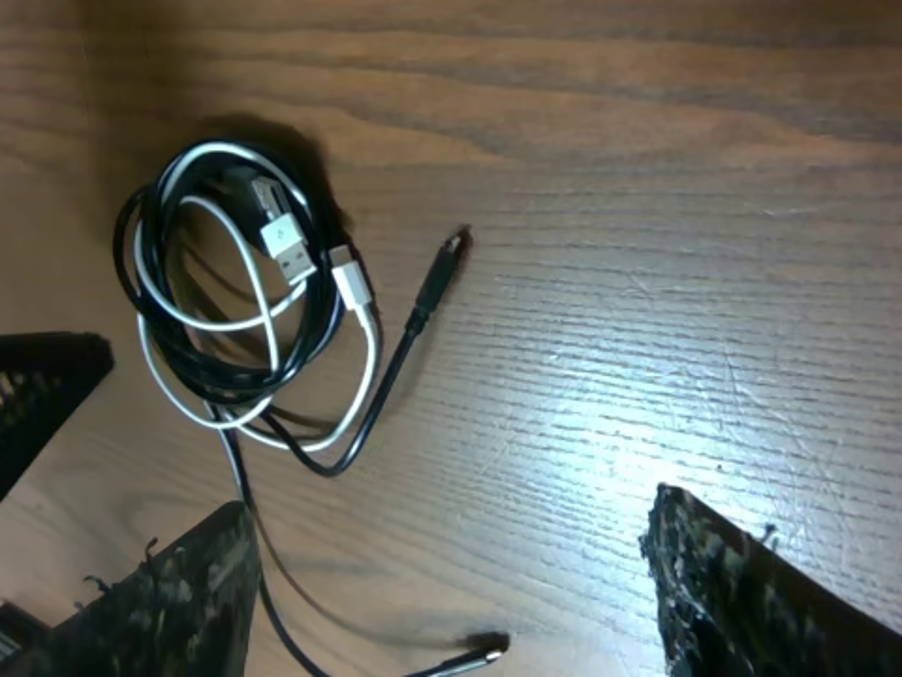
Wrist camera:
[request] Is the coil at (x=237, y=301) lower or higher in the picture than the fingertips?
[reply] higher
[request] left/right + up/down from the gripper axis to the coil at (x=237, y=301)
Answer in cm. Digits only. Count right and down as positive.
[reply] -9.1, 2.8
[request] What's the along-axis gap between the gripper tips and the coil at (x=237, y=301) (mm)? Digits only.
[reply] 182
